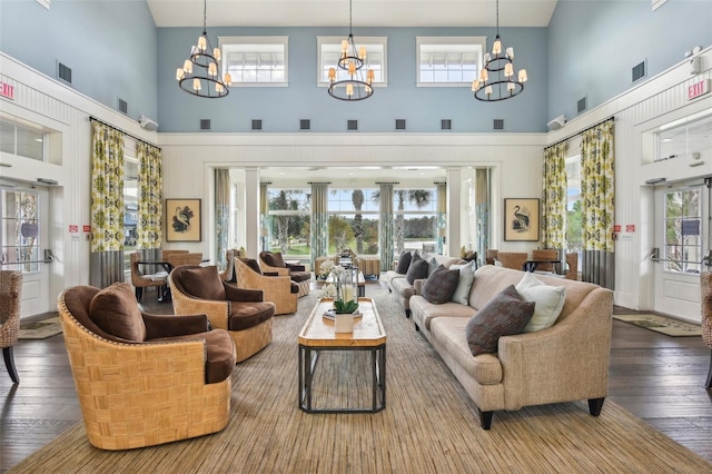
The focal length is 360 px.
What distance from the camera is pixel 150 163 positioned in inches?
322

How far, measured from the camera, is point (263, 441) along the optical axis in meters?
2.24

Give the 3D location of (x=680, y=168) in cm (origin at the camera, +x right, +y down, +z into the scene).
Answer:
(472, -100, 528)

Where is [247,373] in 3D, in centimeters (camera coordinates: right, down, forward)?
(-99, 124, 330)

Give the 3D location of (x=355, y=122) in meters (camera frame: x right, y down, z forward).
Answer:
(-0.01, -2.72, 8.66)

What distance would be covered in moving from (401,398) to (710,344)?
101 inches

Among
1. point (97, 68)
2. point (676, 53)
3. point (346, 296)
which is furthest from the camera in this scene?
point (97, 68)

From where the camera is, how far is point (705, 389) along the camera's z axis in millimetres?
2947

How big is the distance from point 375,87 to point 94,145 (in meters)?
5.91

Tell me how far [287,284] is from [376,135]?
4.55 metres

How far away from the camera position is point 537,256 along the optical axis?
7.83 meters

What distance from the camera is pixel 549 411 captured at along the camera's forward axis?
2600mm

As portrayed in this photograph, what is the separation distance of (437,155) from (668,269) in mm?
4853

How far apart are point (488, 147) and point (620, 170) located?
9.58 ft

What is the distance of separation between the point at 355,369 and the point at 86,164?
610cm

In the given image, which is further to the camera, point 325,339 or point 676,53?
point 676,53

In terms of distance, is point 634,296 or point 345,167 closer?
point 634,296

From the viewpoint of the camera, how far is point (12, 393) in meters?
2.88

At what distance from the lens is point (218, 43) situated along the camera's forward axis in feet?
28.6

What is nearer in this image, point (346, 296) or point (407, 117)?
point (346, 296)

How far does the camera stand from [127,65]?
7555mm

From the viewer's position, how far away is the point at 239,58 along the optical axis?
29.4 feet

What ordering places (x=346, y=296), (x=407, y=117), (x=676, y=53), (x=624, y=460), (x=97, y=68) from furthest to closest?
(x=407, y=117) → (x=97, y=68) → (x=676, y=53) → (x=346, y=296) → (x=624, y=460)
